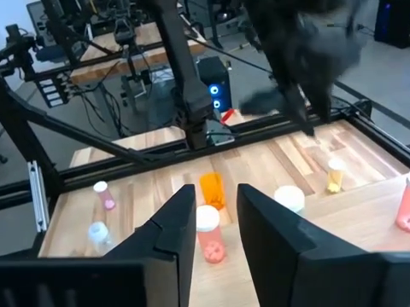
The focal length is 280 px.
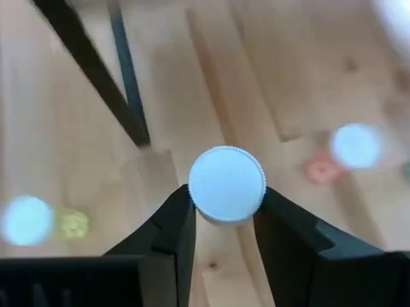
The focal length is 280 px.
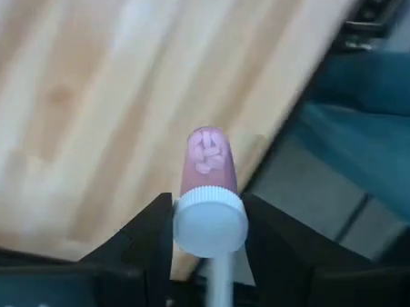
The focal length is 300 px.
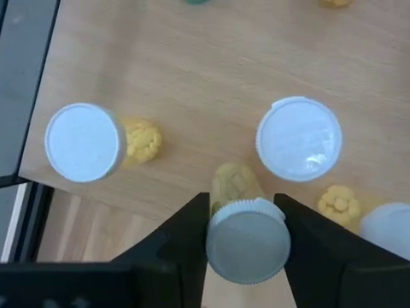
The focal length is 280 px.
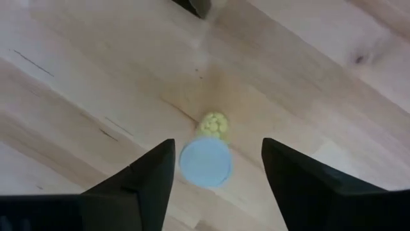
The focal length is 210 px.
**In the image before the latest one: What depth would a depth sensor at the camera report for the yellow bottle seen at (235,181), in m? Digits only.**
0.117

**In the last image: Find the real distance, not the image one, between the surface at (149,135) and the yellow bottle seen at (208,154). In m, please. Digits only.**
0.084

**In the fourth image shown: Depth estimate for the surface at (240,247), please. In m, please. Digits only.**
0.083

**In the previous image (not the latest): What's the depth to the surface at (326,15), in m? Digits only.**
0.139

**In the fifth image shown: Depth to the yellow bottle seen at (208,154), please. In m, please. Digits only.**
0.104

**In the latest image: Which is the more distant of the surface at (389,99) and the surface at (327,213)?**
surface at (389,99)

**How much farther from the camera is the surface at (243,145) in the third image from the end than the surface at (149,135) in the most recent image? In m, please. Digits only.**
0.212

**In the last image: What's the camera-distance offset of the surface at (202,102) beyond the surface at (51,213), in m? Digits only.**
0.124

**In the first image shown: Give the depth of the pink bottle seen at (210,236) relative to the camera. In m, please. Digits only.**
0.259

